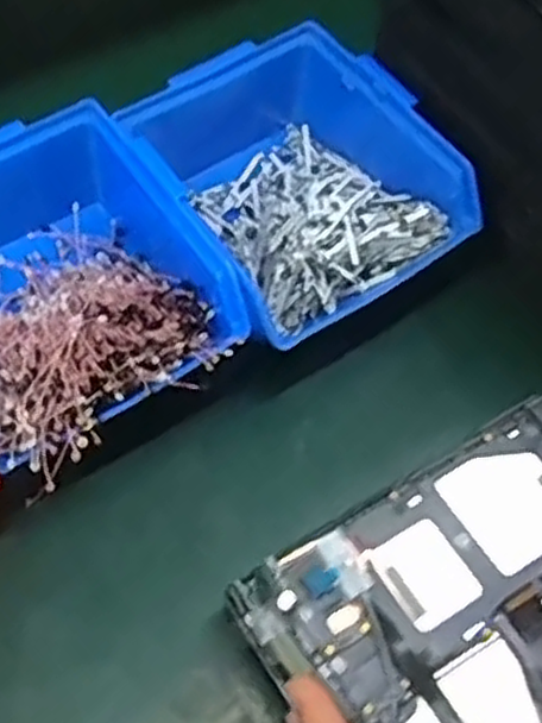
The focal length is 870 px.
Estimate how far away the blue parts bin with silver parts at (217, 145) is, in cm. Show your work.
Edge pixels: (226, 51), (387, 292)
True size ≈ 14.3 cm
Apparent size = √((387 - 226)² + (292 - 51)²) = 290 px
Depth = focal length · true size / apparent size = 870 · 14.3 / 290 = 42.9 cm
